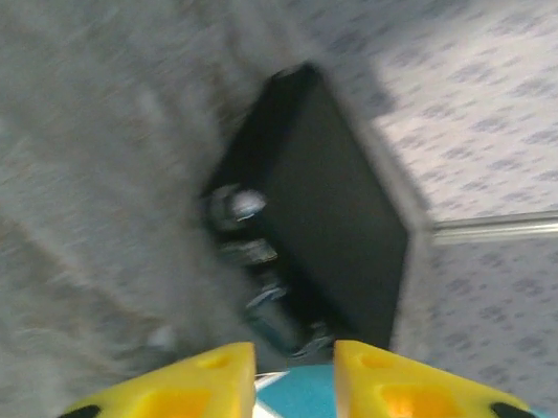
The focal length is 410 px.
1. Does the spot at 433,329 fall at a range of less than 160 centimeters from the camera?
Yes.
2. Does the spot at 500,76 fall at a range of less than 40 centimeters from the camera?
No.
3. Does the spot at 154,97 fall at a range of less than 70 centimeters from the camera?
Yes.
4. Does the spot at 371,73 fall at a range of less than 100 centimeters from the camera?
Yes.
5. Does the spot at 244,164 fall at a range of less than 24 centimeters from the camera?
No.
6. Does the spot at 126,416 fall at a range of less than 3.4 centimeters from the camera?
No.
